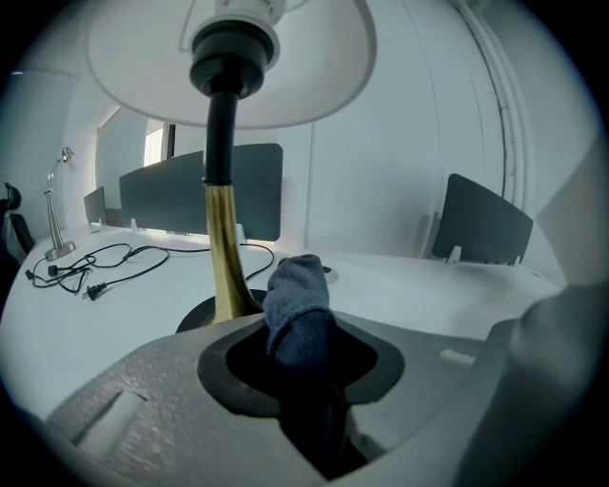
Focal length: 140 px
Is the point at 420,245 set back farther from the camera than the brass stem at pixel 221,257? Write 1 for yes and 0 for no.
1
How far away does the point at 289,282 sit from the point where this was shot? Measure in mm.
The depth is 99 mm.
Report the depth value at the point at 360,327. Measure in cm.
I'd estimate 7.3 cm.
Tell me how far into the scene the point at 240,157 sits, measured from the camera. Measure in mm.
Maybe 301 mm.
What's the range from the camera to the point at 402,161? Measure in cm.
Depth: 36.7 cm.
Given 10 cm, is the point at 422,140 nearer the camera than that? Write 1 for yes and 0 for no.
0
